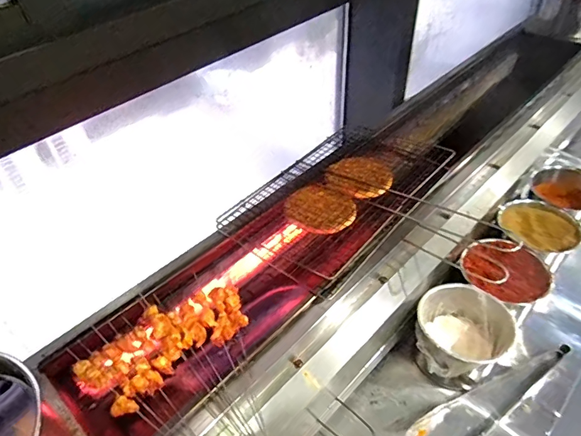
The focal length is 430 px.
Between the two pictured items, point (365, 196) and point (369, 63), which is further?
point (369, 63)

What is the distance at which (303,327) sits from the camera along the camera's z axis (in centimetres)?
62.0

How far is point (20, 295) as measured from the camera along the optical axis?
3.426 ft

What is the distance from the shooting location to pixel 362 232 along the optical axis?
0.677 metres

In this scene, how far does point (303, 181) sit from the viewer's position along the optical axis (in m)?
0.780

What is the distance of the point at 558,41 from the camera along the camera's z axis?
1.188m

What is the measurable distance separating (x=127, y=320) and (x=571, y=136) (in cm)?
137.3

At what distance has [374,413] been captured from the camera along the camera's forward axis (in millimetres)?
727

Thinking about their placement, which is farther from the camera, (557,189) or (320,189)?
(557,189)

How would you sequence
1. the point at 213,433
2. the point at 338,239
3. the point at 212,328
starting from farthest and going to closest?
the point at 338,239 > the point at 212,328 > the point at 213,433

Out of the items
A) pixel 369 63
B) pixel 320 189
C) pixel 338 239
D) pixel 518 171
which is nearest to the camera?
pixel 338 239

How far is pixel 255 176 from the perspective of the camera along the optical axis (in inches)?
49.72

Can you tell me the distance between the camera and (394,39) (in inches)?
45.42

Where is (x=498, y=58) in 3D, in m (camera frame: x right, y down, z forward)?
(0.578, -0.444, 1.223)

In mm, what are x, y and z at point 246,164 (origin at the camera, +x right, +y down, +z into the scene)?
(-132, -160, 1289)

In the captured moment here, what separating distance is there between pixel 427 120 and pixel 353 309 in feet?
1.952

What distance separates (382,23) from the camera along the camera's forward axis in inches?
44.26

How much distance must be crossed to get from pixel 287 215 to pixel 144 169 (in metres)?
0.746

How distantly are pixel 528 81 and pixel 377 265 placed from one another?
955mm

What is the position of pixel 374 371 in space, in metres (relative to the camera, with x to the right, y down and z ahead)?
(0.151, 0.276, 0.770)

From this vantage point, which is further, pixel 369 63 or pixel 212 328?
pixel 369 63

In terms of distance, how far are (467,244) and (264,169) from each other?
0.643 meters

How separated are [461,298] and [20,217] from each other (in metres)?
1.066
